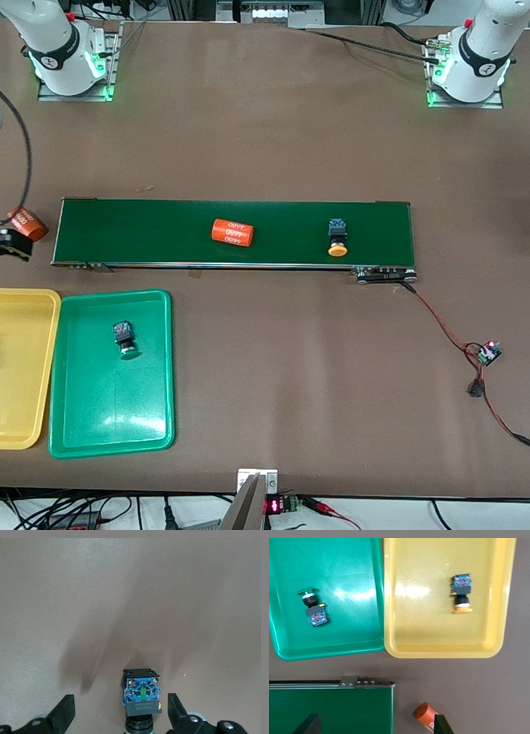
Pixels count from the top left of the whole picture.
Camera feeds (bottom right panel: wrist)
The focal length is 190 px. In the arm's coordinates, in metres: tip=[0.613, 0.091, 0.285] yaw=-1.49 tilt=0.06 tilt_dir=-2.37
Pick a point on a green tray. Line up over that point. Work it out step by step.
Green tray: at (291, 568)
Where the gripper would land: (381, 654)
Gap right in the image ≈ -0.185 m
Gap up in the image ≈ 0.189 m
Image right, in the arm's axes = (cos(yaw), sin(yaw)) = (cos(-1.49), sin(-1.49)) = (0.081, -0.997)
Image up, in the arm's axes = (-sin(yaw), cos(yaw)) = (0.997, 0.081)
Move = gap right * image right + gap up * image up = -0.185 * (0.081, -0.997) + 0.189 * (0.997, 0.081) = (0.173, 0.200) m
Target = tip + move = (0.613, 0.091) + (0.173, 0.200) = (0.786, 0.291) m
Length of the move = sqrt(0.173^2 + 0.200^2) = 0.264 m
Lined up to begin with (within 0.02 m)? 0.264 >= 0.02, so no
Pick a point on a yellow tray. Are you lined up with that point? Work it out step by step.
Yellow tray: at (430, 628)
Where the gripper would land: (381, 654)
Gap right in the image ≈ 0.114 m
Gap up in the image ≈ 0.059 m
Image right, in the arm's axes = (cos(yaw), sin(yaw)) = (cos(-1.49), sin(-1.49)) = (0.081, -0.997)
Image up, in the arm's axes = (-sin(yaw), cos(yaw)) = (0.997, 0.081)
Move = gap right * image right + gap up * image up = 0.114 * (0.081, -0.997) + 0.059 * (0.997, 0.081) = (0.068, -0.109) m
Target = tip + move = (0.613, 0.091) + (0.068, -0.109) = (0.681, -0.018) m
Length of the move = sqrt(0.068^2 + (-0.109)^2) = 0.128 m
Lined up (within 0.02 m)? 0.128 >= 0.02, so no
